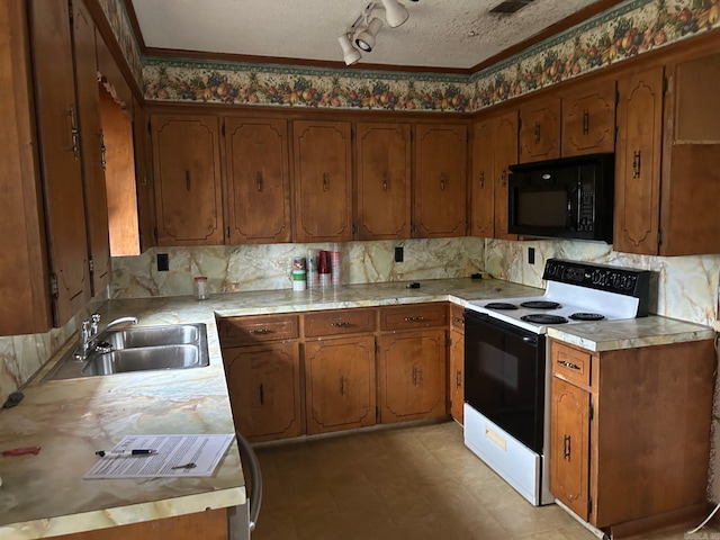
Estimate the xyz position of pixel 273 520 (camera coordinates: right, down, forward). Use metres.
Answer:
(-0.42, 1.21, 2.58)

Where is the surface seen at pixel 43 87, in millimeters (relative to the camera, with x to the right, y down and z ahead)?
(-695, -401, 1171)

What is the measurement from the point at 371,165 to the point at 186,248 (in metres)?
1.41

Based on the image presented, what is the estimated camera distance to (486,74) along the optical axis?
380cm

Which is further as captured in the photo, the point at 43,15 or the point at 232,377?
the point at 232,377

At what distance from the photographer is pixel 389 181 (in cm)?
378

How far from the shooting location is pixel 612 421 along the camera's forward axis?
2.33 metres

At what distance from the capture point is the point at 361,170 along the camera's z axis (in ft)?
12.2

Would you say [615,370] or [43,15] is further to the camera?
[615,370]

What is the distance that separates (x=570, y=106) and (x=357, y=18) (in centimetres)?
124

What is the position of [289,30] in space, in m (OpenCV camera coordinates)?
(-0.39, -1.32, 2.95)

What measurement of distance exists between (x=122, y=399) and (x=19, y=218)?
2.71ft

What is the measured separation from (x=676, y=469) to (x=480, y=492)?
0.93m

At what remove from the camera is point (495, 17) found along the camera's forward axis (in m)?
2.80

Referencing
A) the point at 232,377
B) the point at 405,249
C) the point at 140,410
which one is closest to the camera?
the point at 140,410

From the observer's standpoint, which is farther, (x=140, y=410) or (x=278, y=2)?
(x=278, y=2)

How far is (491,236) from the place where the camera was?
3721mm

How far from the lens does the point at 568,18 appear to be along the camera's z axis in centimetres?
283

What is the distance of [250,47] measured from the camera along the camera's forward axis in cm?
325

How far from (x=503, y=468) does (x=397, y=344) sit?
1.00 meters

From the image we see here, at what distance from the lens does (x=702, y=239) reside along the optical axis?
7.83 ft

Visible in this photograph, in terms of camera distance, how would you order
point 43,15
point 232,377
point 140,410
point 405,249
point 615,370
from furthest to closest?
point 405,249, point 232,377, point 615,370, point 140,410, point 43,15

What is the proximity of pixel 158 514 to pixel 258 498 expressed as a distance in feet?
0.78
